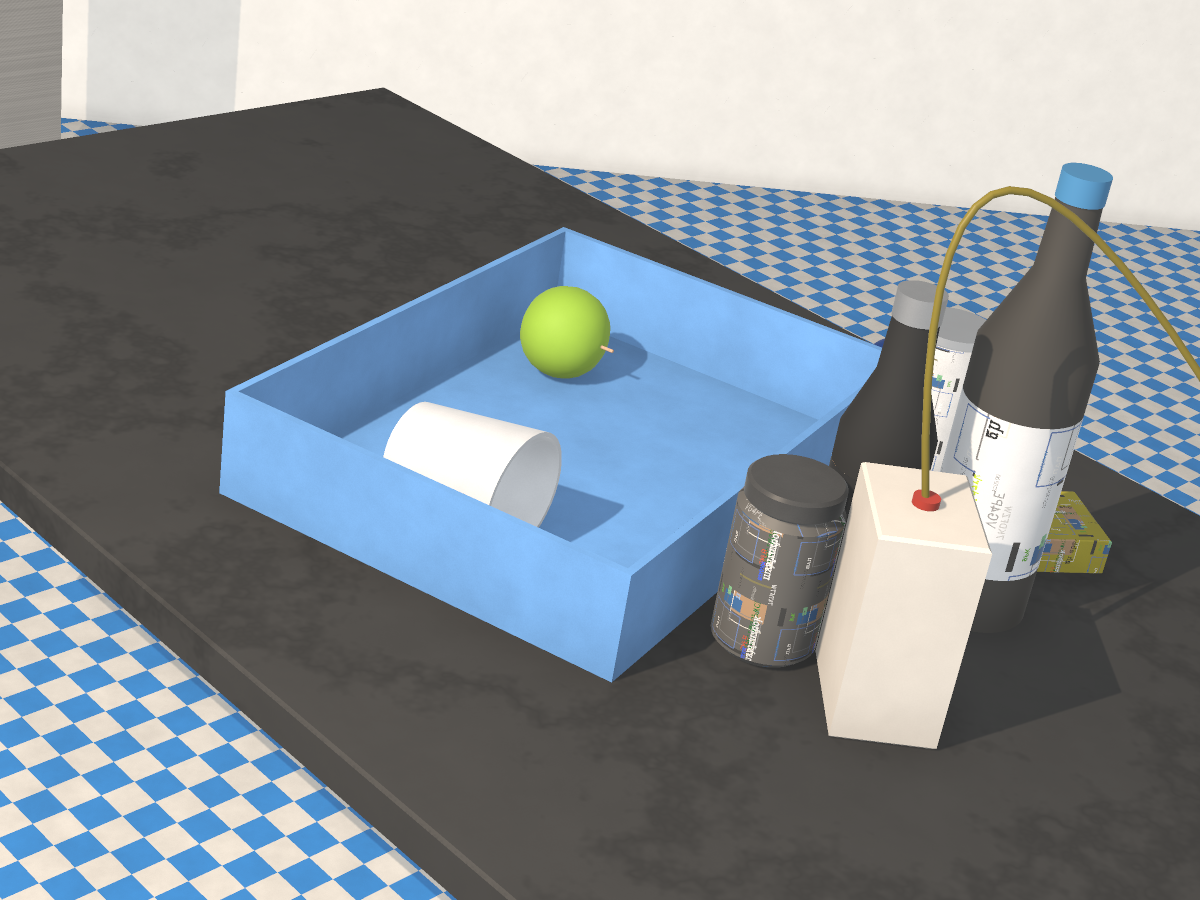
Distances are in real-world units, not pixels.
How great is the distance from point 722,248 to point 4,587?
1746 millimetres

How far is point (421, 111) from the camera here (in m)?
1.953

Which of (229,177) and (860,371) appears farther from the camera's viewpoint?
(229,177)

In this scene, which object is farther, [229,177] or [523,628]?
[229,177]

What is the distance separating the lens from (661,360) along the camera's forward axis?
153.6 centimetres

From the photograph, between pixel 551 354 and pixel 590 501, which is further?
pixel 551 354

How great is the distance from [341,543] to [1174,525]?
2.002 feet

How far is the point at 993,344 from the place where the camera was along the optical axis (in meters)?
1.189

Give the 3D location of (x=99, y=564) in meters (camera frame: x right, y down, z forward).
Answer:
(-0.306, 0.070, 1.206)

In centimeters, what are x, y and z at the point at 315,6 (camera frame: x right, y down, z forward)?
(-55.5, -86.6, 385.1)

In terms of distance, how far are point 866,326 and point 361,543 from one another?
2.473 metres

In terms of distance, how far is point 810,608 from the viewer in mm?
1174

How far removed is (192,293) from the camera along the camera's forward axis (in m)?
1.524

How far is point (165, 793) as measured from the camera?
220.3 centimetres

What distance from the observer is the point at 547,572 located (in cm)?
115.3

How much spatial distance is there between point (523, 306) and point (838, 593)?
46.2 centimetres

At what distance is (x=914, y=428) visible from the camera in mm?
1160
